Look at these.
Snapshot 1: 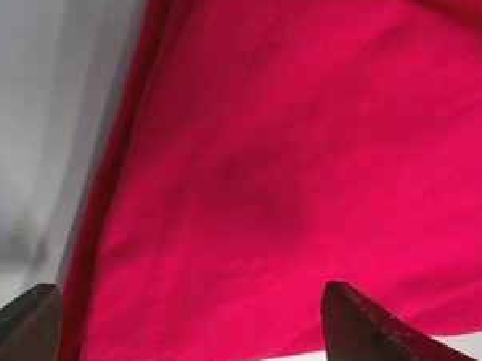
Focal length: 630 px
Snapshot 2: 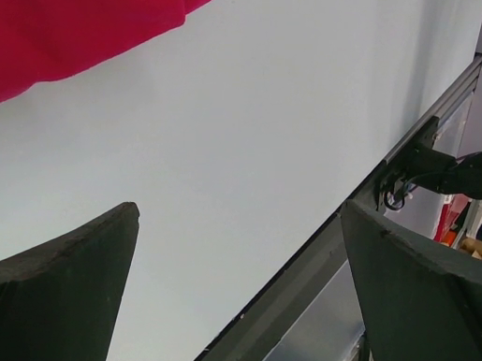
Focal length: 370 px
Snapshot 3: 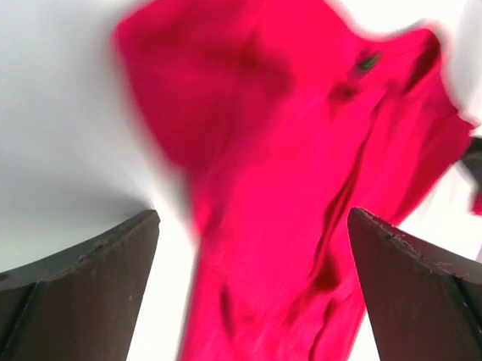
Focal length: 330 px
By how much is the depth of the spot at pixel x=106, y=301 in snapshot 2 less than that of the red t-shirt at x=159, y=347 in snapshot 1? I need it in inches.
3 in

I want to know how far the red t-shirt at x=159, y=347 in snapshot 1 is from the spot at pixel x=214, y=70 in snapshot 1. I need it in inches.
4 in

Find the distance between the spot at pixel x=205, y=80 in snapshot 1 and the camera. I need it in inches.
5 in

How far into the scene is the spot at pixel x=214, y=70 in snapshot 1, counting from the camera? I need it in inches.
5 in

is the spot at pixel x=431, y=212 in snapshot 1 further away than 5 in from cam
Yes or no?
yes

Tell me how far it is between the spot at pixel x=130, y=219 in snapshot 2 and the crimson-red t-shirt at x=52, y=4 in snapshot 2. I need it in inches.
4 in

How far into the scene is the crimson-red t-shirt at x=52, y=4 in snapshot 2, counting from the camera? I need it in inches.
5 in

